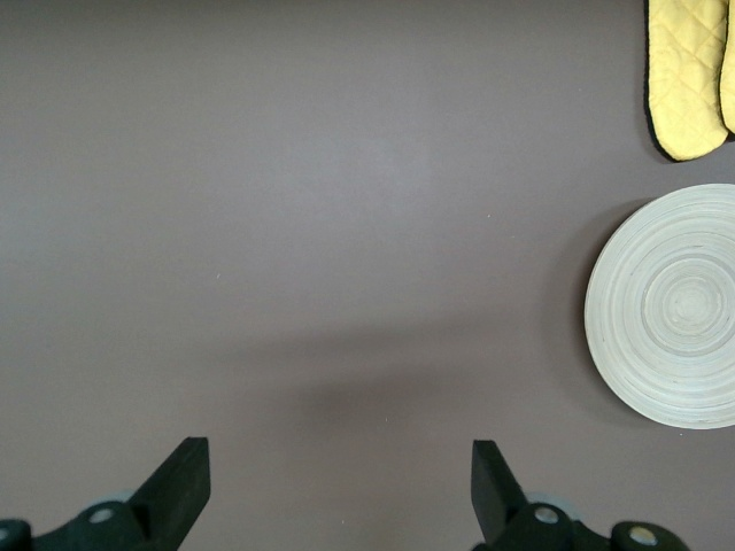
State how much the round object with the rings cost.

Can't tell from the photo

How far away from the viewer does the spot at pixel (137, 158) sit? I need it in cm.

54.1 centimetres

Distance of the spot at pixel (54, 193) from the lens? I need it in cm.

54.4 centimetres

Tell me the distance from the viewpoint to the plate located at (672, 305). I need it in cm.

54.8 centimetres

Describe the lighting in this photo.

Soft and dim, with diffuse shadows

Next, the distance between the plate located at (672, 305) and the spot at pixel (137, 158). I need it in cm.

68.5 centimetres

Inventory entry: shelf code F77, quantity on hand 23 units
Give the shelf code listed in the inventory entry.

The shelf code is F77.

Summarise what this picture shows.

Two dark gripper fingers reach over a mostly bare grey surface, with a pale round object with concentric rings and a quilted yellow item at the right side.

